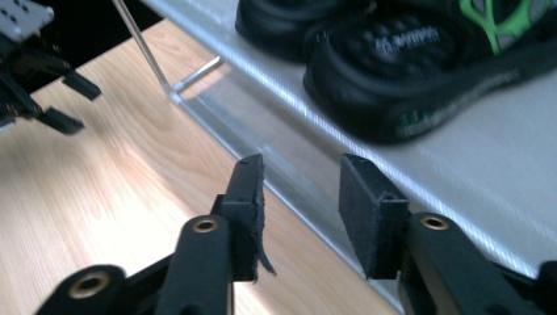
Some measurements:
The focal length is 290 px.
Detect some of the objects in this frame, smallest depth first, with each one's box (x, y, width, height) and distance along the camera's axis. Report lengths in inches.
black shoe: [305, 0, 252, 142]; 5.2 in
black shoe: [235, 0, 135, 62]; 6.2 in

